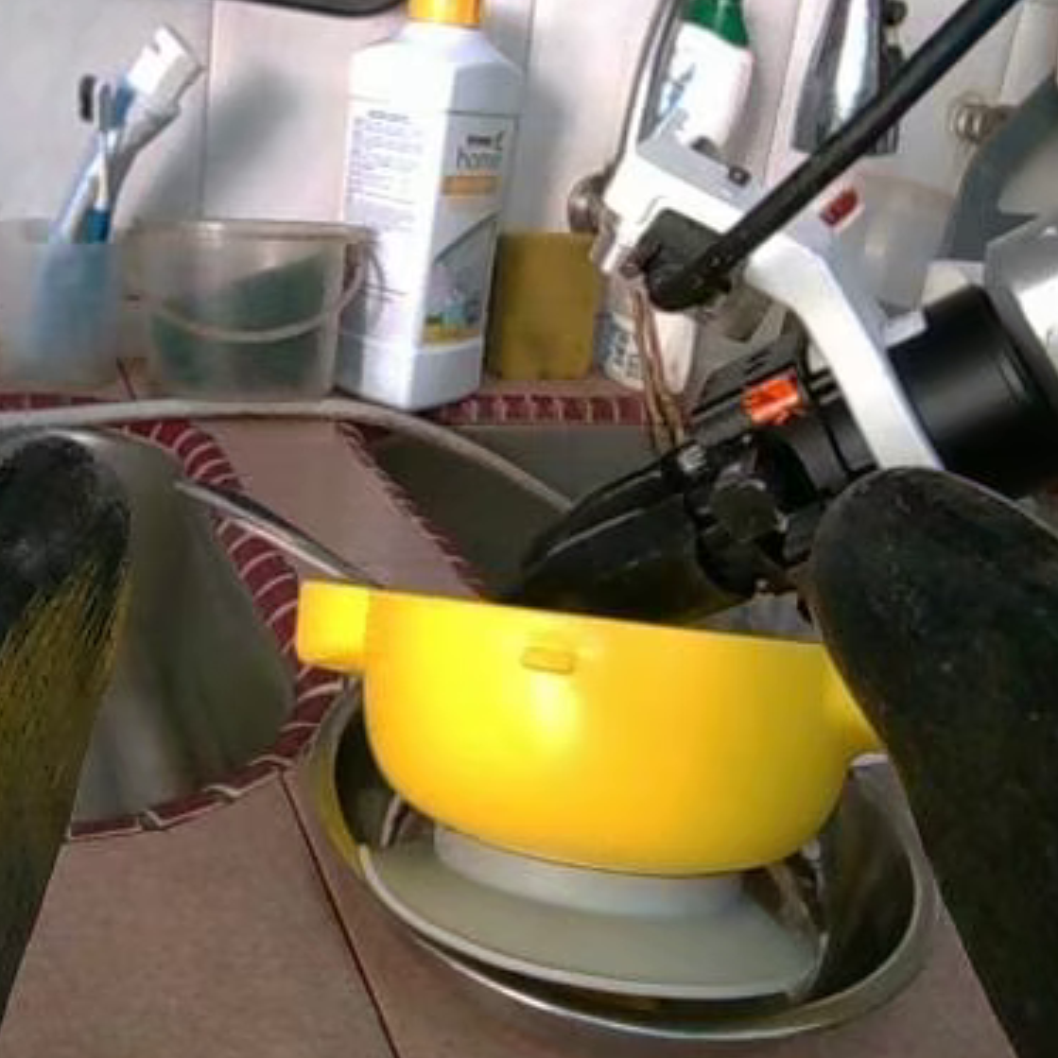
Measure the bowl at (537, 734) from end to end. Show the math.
Real size ≈ 9.9 cm
Endpoints: (366, 713), (847, 773)
Apparent size = sqrt((847 - 366)^2 + (773 - 713)^2) = 485 px
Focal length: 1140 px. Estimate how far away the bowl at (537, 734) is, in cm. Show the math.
Distance = focal length * real size / apparent size = 1140 * 9.9 / 485 = 23.3 cm
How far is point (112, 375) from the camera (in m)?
0.613
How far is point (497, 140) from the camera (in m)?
0.626
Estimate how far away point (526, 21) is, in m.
0.704
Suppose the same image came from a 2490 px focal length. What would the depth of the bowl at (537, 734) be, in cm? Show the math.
Distance = focal length * real size / apparent size = 2490 * 9.9 / 485 = 50.8 cm
